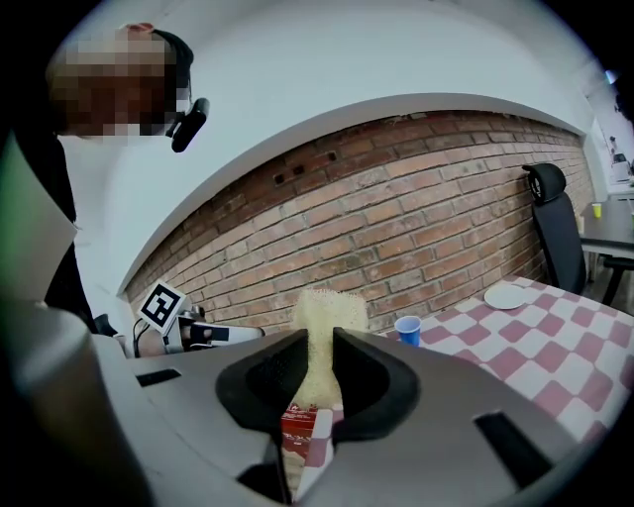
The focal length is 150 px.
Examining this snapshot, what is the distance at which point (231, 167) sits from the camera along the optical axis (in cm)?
40.5

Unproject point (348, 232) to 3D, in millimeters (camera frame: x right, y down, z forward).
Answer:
(96, -75, 475)

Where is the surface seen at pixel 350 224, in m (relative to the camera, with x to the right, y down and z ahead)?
(0.102, -0.100, 0.470)

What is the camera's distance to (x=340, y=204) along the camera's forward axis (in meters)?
0.472

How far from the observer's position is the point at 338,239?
484mm

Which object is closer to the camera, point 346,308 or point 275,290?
point 346,308

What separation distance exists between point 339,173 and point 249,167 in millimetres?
308

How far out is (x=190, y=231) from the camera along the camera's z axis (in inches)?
24.20

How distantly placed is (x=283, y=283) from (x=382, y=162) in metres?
0.543

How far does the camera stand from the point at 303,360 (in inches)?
3.82

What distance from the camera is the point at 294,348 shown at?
8.7cm

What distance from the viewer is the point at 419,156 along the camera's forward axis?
15.88 inches

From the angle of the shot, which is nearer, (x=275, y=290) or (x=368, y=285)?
(x=368, y=285)

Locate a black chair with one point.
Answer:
(551, 218)

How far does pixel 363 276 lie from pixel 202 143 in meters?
0.756

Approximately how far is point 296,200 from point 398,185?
34.5 cm

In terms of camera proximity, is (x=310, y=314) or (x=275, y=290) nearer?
(x=310, y=314)

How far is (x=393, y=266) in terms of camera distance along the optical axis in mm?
457
